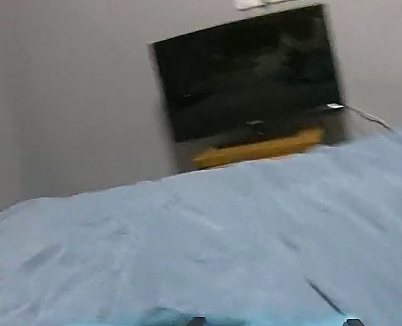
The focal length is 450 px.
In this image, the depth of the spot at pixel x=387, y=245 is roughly 0.5 metres.
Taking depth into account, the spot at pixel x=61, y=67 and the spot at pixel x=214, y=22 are 1.0 metres apart.
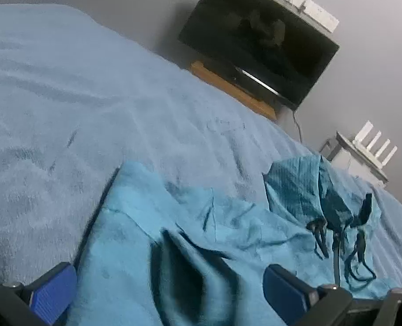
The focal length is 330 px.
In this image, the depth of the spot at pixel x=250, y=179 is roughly 0.7 metres.
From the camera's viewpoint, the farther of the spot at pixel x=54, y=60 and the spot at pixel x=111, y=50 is the spot at pixel x=111, y=50.
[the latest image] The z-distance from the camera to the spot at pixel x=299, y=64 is 2.0 metres.
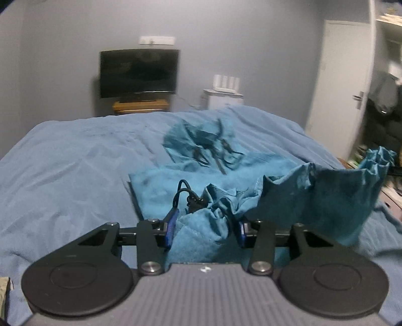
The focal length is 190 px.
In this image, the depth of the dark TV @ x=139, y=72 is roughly 1.8 metres.
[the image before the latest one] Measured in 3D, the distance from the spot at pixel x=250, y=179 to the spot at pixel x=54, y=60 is 0.5 metres.
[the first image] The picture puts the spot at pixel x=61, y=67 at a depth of 2.7 metres.
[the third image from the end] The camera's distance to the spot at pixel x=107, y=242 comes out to 0.8 metres.
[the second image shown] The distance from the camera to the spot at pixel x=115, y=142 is 0.5 metres.
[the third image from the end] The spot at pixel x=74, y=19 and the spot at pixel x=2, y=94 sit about 0.7 metres from each other.
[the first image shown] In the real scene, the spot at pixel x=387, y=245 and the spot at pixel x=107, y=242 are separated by 0.5 metres, point to point.
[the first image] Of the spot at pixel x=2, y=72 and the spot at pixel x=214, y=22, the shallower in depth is the spot at pixel x=214, y=22.
